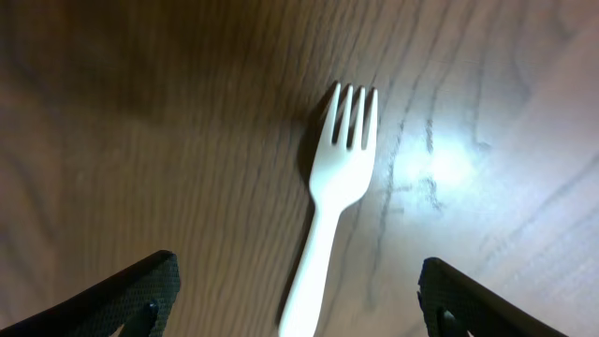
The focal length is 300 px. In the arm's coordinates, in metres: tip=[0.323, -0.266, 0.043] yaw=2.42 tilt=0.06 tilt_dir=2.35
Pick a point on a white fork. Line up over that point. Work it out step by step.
White fork: pixel (339, 183)
Spot straight below the gripper: (289, 193)
Gap right in the image: about 0.021 m
Gap up in the image: about 0.011 m
Image right, in the arm's axes = (cos(yaw), sin(yaw)) = (cos(2.42), sin(2.42)) = (-0.751, 0.661)
Image up, in the arm's axes = (-sin(yaw), cos(yaw)) = (-0.661, -0.751)
Move = gap right * image right + gap up * image up = 0.021 * (-0.751, 0.661) + 0.011 * (-0.661, -0.751) = (-0.023, 0.006) m
Goal = tip + move = (0.323, -0.266) + (-0.023, 0.006) = (0.300, -0.260) m
Distance to move = sqrt((-0.023)^2 + 0.006^2) = 0.024 m
Lined up before moving (within 0.02 m)? 0.024 >= 0.02, so no
